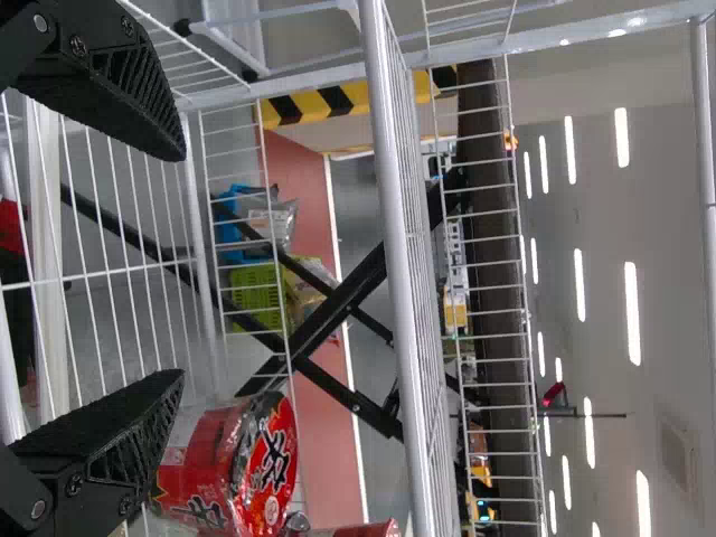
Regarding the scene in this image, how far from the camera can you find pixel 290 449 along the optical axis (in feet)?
1.552

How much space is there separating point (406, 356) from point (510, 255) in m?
0.272

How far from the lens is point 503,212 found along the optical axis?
458 mm

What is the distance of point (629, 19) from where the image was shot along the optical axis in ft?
1.361

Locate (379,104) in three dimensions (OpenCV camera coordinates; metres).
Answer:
(0.012, -0.081, 0.224)

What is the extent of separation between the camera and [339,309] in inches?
27.62

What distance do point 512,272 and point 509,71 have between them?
115.4cm

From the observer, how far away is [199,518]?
383mm

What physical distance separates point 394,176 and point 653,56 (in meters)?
1.543

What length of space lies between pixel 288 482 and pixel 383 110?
15.75 inches

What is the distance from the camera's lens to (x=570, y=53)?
1321mm

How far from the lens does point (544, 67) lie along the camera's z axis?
4.448 ft

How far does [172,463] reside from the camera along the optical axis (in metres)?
0.392

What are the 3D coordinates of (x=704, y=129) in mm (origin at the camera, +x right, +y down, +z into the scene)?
(328, -128, 411)

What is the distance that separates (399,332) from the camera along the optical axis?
231 millimetres

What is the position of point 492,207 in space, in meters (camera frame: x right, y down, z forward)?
(0.143, -0.060, 0.464)
